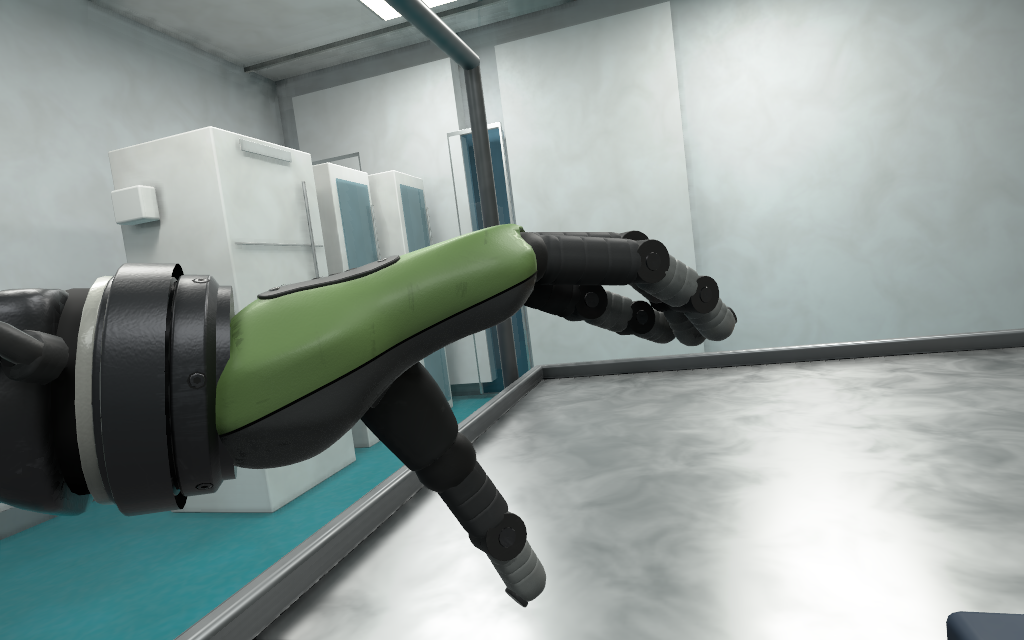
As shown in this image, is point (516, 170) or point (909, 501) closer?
point (909, 501)

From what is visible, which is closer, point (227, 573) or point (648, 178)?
point (227, 573)

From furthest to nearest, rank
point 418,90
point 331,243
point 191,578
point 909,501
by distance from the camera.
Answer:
1. point 418,90
2. point 331,243
3. point 191,578
4. point 909,501

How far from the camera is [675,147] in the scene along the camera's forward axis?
170.03 inches

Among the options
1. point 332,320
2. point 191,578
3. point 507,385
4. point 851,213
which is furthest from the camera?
point 851,213

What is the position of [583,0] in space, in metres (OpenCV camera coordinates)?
(0.583, -2.607, 4.585)

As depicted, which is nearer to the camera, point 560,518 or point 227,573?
point 560,518

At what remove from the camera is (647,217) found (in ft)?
14.544

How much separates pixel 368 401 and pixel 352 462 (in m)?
3.653

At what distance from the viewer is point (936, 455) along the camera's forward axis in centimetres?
44.4

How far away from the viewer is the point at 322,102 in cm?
513.6

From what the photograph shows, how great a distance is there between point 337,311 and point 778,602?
0.893ft

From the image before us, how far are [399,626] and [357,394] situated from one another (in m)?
0.221

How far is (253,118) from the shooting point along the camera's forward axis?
5.141 m

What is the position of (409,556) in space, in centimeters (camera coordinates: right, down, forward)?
(-7.0, 16.2, 38.6)

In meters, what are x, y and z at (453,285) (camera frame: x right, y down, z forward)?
(-0.016, -0.010, 0.158)

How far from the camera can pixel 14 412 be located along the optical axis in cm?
11.2

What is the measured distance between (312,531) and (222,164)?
181.9 cm

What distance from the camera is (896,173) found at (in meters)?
4.096

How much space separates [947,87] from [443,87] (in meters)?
3.761

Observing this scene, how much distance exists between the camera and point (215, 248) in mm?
2786

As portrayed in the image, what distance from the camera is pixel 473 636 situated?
290mm

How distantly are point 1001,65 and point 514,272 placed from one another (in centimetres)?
528.2
